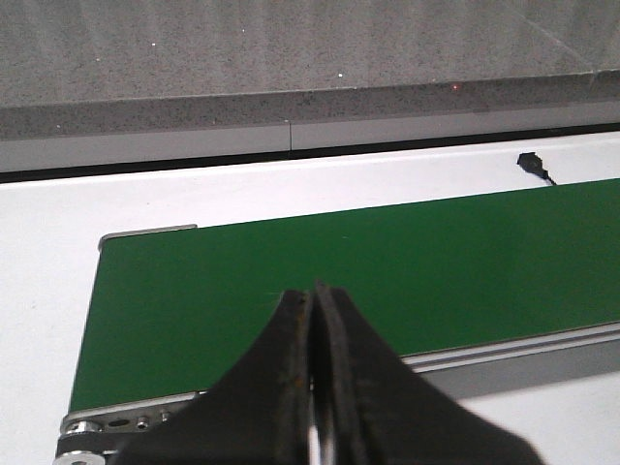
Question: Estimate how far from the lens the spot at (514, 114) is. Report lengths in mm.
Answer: 622 mm.

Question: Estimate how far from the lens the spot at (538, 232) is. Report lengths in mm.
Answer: 407 mm.

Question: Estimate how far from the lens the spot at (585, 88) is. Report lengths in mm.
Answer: 596 mm.

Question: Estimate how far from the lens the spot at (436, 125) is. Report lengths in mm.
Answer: 612 mm.

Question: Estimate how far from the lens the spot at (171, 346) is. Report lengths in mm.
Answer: 321 mm.

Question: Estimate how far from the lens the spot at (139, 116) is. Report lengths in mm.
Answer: 534 mm.

